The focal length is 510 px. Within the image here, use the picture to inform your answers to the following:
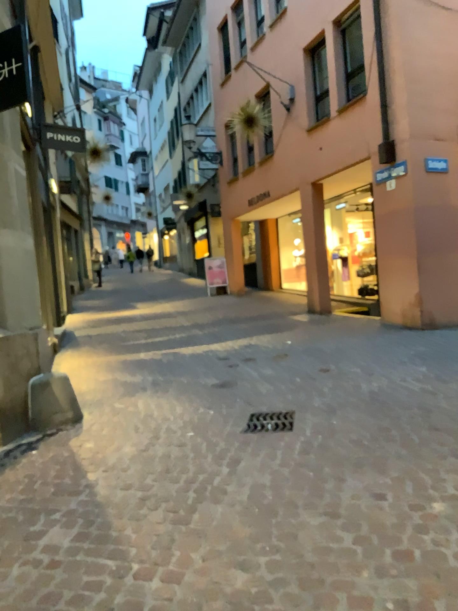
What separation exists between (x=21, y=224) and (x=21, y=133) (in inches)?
30.1

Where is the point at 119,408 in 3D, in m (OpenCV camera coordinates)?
(-0.94, 0.95, 4.44)

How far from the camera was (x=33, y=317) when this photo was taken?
4.37 meters

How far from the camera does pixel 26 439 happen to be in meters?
3.76

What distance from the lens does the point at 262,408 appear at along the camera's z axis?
168 inches

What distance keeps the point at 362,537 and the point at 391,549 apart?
14 cm

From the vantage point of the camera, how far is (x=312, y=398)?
14.5 feet

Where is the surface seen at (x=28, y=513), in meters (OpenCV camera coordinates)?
(-1.06, 1.14, 2.72)

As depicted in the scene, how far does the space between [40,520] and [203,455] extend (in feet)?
3.46

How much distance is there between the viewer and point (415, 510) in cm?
241

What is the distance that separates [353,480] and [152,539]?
1118 mm

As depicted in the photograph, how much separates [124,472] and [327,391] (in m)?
2.13

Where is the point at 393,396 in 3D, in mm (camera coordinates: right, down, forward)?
(1369, 805, 4234)

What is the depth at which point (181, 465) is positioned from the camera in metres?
3.18

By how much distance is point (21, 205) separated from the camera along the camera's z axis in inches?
172

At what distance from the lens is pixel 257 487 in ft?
9.24

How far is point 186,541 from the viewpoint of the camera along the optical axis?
2342mm
